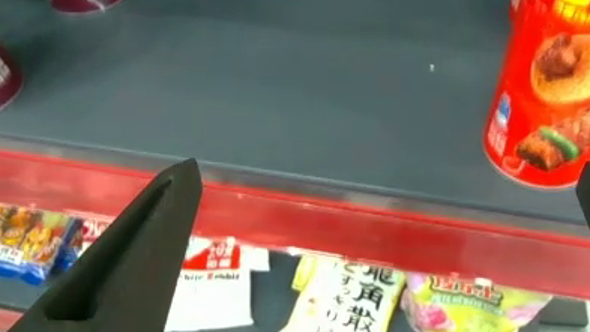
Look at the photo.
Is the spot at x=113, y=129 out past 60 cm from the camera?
nope
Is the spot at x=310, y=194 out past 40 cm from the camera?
nope
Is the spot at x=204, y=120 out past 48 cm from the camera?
nope
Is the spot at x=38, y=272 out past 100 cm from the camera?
nope
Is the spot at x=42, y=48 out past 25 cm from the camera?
yep
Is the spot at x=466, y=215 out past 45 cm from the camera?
nope
